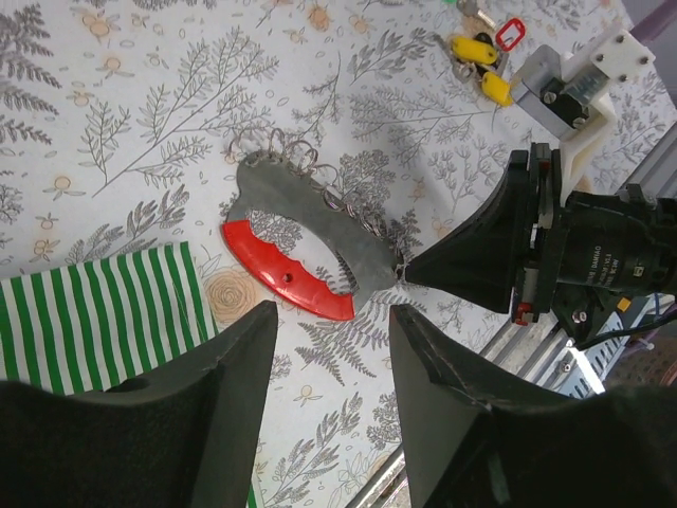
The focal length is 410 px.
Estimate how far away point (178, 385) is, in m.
0.072
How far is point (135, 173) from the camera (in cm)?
27.4
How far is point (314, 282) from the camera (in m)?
0.312
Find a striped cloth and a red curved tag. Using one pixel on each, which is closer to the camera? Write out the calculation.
Striped cloth: pixel (90, 325), depth ~ 24.9 cm
Red curved tag: pixel (282, 274), depth ~ 30.3 cm
Compare the depths: 24.9 < 30.3
Closer: striped cloth
